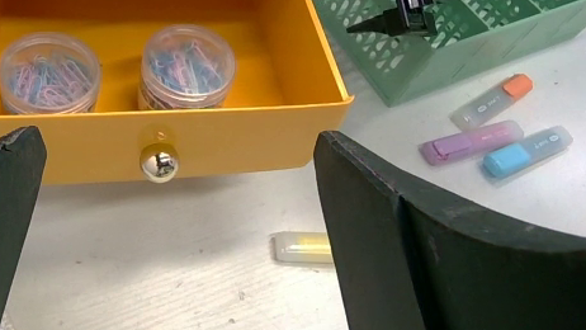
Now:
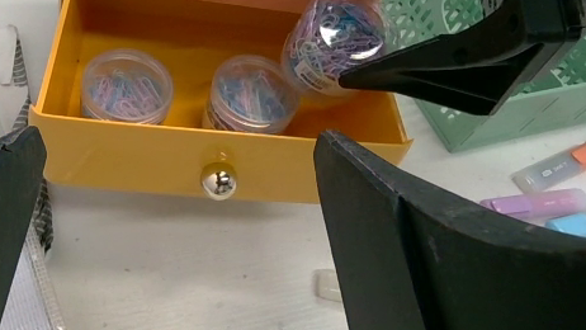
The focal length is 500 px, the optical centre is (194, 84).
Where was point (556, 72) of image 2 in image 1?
[481, 15]
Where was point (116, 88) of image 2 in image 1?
[38, 75]
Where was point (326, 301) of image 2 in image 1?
[285, 263]
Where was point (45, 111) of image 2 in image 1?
out of view
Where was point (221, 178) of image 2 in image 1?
[161, 159]
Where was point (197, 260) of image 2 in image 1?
[150, 242]
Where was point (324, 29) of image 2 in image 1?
moved
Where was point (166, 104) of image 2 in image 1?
[95, 87]
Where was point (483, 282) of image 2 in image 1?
on the gripper
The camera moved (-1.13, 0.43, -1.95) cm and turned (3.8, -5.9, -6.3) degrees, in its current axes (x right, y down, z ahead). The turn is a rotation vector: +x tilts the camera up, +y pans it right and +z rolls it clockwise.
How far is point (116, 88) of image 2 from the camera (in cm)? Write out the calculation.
Match in image 1: (38, 75)
Lens distortion: small
Without the rotation = (38, 75) rotated by (-3.8, 5.9, 6.3) degrees = (93, 94)
Parallax in x = 93 - 116 = -23 px
Pixels from centre = 93 - 194 = -101 px
Depth = (focal length * move right - pixels from centre * move ahead) / parallax = (500 * (-1.13) - (-101) * (-1.95)) / (-23) = (-565 - 196.95) / (-23) = -761.95 / (-23) = 33.1 cm
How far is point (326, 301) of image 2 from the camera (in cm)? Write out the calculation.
Match in image 1: (285, 263)
Lens distortion: small
Without the rotation = (285, 263) rotated by (-3.8, 5.9, 6.3) degrees = (319, 318)
Parallax in y = 318 - 301 = 17 px
Pixels from centre = 318 - 84 = 234 px
Depth = (focal length * move down - pixels from centre * move ahead) / parallax = (500 * 0.43 - 234 * (-1.95)) / 17 = (215 - (-456.3)) / 17 = 671.3 / 17 = 39.5 cm
